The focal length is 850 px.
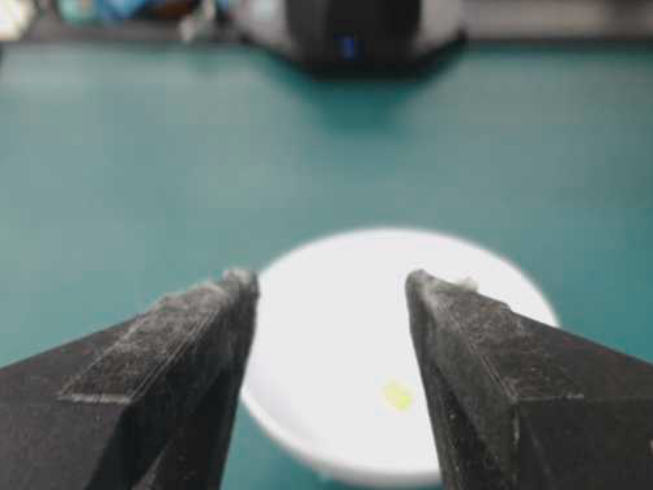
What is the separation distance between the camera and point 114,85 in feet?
2.396

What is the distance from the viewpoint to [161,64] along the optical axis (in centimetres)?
75.8

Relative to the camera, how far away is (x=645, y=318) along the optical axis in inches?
19.71

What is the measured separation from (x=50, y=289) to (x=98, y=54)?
1.067ft

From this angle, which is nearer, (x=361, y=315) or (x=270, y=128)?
(x=361, y=315)

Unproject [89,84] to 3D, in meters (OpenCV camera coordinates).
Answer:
(-0.203, -0.138, 0.732)

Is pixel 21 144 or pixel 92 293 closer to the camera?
pixel 92 293

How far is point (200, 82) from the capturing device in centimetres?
73.3

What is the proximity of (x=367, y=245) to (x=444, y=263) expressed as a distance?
1.71 inches

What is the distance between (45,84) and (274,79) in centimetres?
19.6

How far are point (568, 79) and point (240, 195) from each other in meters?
0.323

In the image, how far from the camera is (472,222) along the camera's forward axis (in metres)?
0.576

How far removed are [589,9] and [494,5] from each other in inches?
3.71

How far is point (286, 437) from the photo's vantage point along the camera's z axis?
339 mm

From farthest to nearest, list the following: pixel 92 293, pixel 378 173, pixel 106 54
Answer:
pixel 106 54 → pixel 378 173 → pixel 92 293

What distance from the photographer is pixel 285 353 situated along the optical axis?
42.2cm

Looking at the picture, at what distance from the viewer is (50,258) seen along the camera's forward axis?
0.546 metres

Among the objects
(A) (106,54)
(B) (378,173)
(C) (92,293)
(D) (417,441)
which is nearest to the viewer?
(D) (417,441)

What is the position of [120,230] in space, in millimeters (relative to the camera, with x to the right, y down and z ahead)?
(-137, -10, 569)

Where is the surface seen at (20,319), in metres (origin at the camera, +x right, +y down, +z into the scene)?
(-0.179, 0.044, 0.498)

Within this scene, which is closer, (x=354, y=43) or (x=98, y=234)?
(x=98, y=234)

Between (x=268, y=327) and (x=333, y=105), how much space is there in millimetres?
325

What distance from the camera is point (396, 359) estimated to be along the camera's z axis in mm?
445
